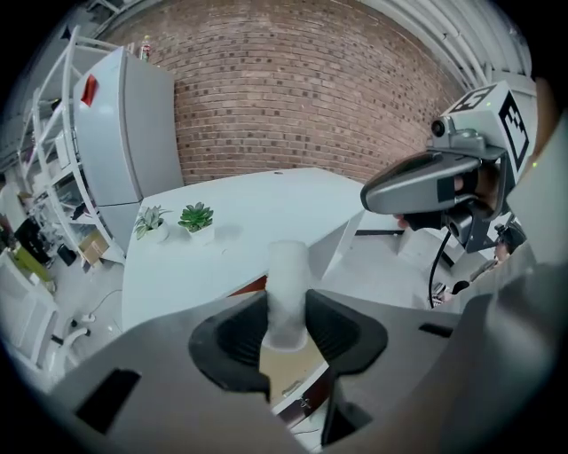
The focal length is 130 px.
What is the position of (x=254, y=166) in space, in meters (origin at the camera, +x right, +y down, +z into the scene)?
(-0.266, -0.515, 1.078)

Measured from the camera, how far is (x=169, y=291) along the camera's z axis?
0.178 m

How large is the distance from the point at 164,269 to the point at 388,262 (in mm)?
1803

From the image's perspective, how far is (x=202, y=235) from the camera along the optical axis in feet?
0.841

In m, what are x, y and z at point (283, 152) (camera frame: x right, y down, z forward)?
(-0.016, -0.621, 1.037)

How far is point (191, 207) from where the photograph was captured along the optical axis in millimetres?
246

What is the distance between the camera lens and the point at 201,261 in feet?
0.793

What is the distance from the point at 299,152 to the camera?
3.457ft

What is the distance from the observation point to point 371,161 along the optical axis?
1.148 m

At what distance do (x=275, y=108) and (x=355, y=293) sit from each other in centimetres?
161.2

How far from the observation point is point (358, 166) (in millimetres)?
1168

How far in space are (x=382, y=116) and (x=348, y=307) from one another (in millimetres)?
1597

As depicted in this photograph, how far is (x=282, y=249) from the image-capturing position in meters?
0.107

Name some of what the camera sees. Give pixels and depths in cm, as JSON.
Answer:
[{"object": "small white cylinder", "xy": [287, 270], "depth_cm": 10.1}]

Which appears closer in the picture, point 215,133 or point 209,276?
point 209,276

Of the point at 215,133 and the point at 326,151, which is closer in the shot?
the point at 215,133

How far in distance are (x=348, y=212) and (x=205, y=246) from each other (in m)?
0.480

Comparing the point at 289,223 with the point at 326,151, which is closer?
the point at 289,223
